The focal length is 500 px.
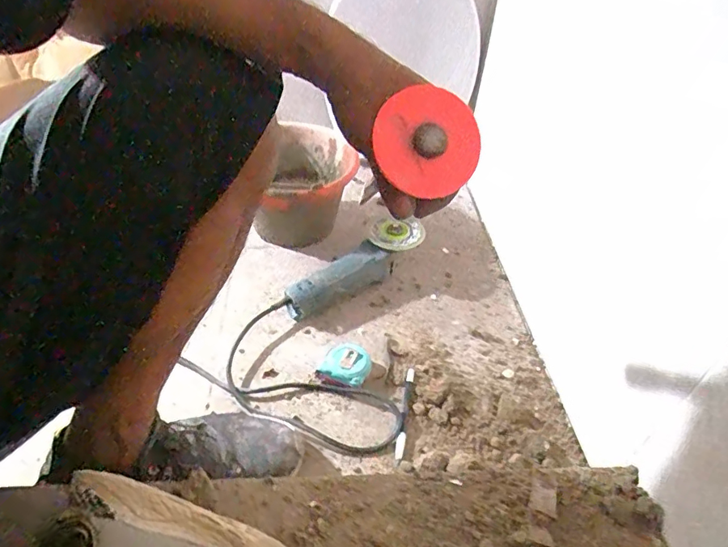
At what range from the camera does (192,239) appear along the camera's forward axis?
1.397ft

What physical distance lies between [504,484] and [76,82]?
54.4 centimetres

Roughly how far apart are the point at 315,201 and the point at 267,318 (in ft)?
0.68

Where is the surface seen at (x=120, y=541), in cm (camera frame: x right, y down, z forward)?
(-19.2, 21.2, 39.2)

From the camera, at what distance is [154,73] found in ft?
1.25

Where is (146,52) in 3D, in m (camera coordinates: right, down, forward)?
(-0.165, -0.168, 0.378)

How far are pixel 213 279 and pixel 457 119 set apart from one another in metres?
0.25

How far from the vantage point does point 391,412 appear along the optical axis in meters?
0.69

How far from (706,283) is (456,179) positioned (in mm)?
680

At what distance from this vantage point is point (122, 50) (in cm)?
37.5

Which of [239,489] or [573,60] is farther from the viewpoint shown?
[573,60]

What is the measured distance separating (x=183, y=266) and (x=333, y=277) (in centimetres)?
41.7

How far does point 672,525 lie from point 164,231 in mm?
573

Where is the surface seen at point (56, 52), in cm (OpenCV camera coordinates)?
(-65.4, -47.0, 105.5)

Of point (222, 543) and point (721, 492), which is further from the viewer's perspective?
point (721, 492)

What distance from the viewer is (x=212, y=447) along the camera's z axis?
580 millimetres

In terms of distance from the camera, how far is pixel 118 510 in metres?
0.41

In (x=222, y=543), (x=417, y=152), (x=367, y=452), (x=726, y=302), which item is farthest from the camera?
(x=726, y=302)

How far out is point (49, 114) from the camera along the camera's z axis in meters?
0.36

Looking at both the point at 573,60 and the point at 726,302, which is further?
the point at 726,302

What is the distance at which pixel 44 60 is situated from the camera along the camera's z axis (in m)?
1.06

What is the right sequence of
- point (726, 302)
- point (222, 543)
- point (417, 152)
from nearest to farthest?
point (417, 152)
point (222, 543)
point (726, 302)

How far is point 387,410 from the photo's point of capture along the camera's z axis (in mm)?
689
